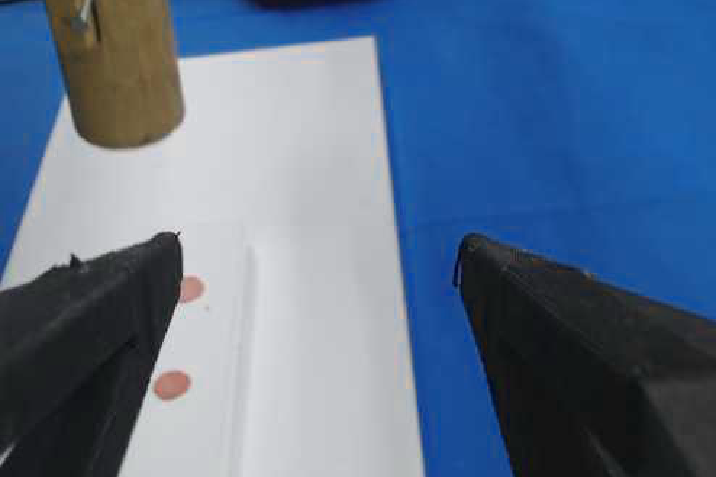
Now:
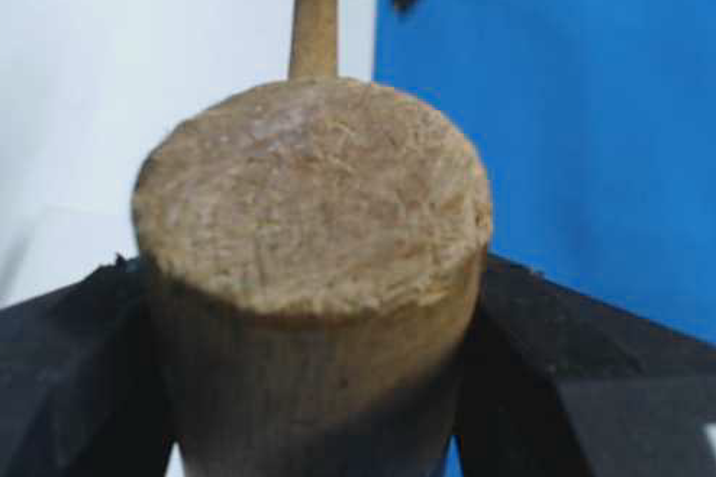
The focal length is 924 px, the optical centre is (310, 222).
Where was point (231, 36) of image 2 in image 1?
[264, 95]
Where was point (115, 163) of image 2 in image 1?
[190, 200]
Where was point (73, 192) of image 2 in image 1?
[162, 226]
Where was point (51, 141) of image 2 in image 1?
[139, 195]
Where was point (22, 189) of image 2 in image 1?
[123, 231]
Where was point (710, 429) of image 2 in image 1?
on the gripper
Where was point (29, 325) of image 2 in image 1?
on the gripper
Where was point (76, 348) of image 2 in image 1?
on the gripper
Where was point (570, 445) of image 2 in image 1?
on the gripper
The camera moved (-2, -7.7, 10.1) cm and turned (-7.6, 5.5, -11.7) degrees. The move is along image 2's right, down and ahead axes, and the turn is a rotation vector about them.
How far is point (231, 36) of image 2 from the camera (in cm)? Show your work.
In image 1: (264, 95)
Lens distortion: small
Corrected for the turn = (264, 95) rotated by (7.6, -5.5, 11.7) degrees = (213, -50)
Disparity in y = -50 − 36 = -86 px
Pixels from centre = -50 − 222 = -272 px
Depth = (focal length × move down − pixels from centre × move ahead) / disparity = (924 × (-7.7) − (-272) × 10.1) / (-86) = (-7114.8 − (-2747.2)) / (-86) = -4367.6 / (-86) = 50.8 cm
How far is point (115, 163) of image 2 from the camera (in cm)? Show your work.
In image 1: (190, 200)
Lens distortion: small
Corrected for the turn = (190, 200) rotated by (7.6, -5.5, 11.7) degrees = (117, 42)
Disparity in y = 42 − 163 = -121 px
Pixels from centre = 42 − 222 = -180 px
Depth = (focal length × move down − pixels from centre × move ahead) / disparity = (924 × (-7.7) − (-180) × 10.1) / (-121) = (-7114.8 − (-1818)) / (-121) = -5296.8 / (-121) = 43.8 cm
